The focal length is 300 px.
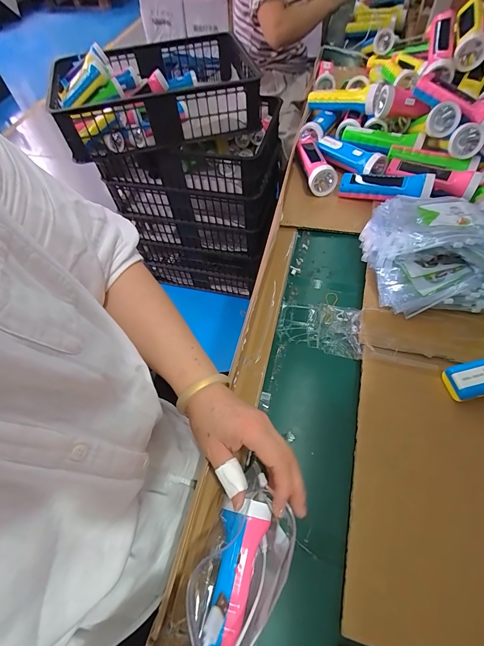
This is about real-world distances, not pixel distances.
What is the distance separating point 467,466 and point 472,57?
68.7 centimetres

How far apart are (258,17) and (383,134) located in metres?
0.690

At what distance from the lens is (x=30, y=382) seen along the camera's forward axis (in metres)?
0.198

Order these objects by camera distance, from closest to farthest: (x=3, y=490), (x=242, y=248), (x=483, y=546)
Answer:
(x=3, y=490) < (x=483, y=546) < (x=242, y=248)

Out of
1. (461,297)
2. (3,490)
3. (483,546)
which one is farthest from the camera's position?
(461,297)

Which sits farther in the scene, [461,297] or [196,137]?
[196,137]

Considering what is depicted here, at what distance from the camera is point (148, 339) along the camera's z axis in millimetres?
350

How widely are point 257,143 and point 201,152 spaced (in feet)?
0.707

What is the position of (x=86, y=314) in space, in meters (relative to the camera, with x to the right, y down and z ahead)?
(-0.138, -0.006, 0.273)

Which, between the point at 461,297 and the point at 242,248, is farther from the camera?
the point at 242,248

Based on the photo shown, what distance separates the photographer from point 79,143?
0.895 meters

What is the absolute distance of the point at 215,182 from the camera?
39.96 inches

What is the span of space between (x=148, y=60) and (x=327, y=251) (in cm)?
99.1

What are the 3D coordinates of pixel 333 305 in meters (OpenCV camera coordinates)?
(0.151, -0.026, 0.491)

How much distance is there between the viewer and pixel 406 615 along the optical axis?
0.260 metres

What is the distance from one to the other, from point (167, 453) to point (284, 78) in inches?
57.66

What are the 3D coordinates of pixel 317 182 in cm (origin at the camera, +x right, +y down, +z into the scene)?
(15.4, -28.2, 63.5)

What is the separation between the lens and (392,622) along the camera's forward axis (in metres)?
0.257

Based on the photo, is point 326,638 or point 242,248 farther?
point 242,248

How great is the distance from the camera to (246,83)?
0.915 meters

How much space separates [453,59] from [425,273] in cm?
44.1

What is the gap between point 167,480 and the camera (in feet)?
1.133

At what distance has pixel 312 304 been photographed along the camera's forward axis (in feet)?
1.627
